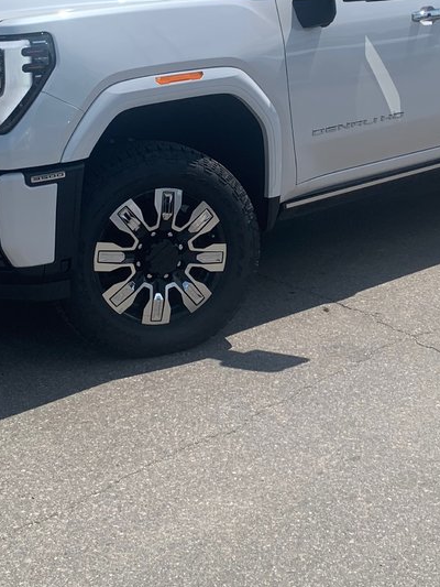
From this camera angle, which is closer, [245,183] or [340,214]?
[245,183]

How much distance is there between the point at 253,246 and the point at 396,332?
0.76 meters

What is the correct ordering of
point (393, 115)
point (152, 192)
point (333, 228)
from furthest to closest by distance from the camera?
1. point (333, 228)
2. point (393, 115)
3. point (152, 192)

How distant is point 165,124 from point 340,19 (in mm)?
973

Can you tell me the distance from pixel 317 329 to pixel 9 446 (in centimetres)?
162

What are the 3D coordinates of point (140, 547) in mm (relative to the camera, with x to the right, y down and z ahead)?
(-226, 717, 3264)

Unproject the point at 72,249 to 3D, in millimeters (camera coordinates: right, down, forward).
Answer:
(-559, -168, 4243)

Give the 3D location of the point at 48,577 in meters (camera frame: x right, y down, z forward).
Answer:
(-0.46, 0.77, 3.13)

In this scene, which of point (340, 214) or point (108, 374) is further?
point (340, 214)

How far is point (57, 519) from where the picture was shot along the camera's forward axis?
11.2 feet

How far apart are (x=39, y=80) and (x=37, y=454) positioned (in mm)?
1324

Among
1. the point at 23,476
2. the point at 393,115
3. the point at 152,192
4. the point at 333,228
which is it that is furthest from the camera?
the point at 333,228

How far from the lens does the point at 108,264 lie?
4.42m

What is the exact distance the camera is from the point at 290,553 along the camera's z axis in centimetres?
322

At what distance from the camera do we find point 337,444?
3.87 metres

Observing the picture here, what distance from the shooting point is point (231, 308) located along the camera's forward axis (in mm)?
4789

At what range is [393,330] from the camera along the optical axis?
4.96 m

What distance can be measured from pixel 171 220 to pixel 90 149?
0.51 metres

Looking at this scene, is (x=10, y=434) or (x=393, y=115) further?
(x=393, y=115)

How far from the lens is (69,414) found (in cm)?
417

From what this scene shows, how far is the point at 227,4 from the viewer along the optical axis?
4590 mm

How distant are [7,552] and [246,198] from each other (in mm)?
1971

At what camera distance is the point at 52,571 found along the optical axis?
316 centimetres
